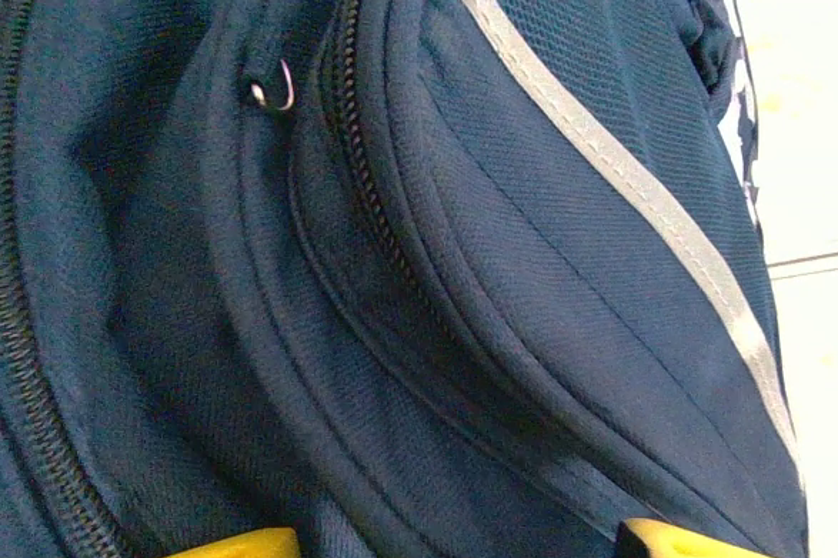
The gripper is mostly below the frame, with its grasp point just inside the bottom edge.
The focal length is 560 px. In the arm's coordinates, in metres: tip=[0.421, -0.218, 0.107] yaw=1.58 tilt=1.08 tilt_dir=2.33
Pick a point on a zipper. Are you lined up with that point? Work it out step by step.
Zipper: at (100, 548)
Going straight down, the gripper lands at: (457, 551)
Error right in the picture: about -0.042 m
Error up in the picture: about 0.002 m
Picture right, in the arm's axes = (cos(yaw), sin(yaw)) = (cos(1.58), sin(1.58)) = (-0.009, 1.000)
Picture up, in the arm's axes = (-sin(yaw), cos(yaw)) = (-1.000, -0.009)
Move = error right * picture right + error up * picture up = -0.042 * (-0.009, 1.000) + 0.002 * (-1.000, -0.009) = (-0.002, -0.042) m
New position = tip + move = (0.421, -0.218) + (-0.002, -0.042) = (0.419, -0.260) m
Length of the move = sqrt((-0.002)^2 + (-0.042)^2) = 0.042 m
Lined up (within 0.02 m)? 0.042 >= 0.02, so no
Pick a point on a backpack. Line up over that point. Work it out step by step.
Backpack: at (389, 279)
Going straight down, the gripper lands at: (457, 551)
Error right in the picture: about -0.023 m
Error up in the picture: about 0.040 m
Picture right, in the arm's axes = (cos(yaw), sin(yaw)) = (cos(1.58), sin(1.58)) = (-0.009, 1.000)
Picture up, in the arm's axes = (-sin(yaw), cos(yaw)) = (-1.000, -0.009)
Move = error right * picture right + error up * picture up = -0.023 * (-0.009, 1.000) + 0.040 * (-1.000, -0.009) = (-0.040, -0.023) m
New position = tip + move = (0.421, -0.218) + (-0.040, -0.023) = (0.381, -0.241) m
Length of the move = sqrt((-0.040)^2 + (-0.023)^2) = 0.046 m
Lined up already (within 0.02 m)? 0.046 >= 0.02, so no
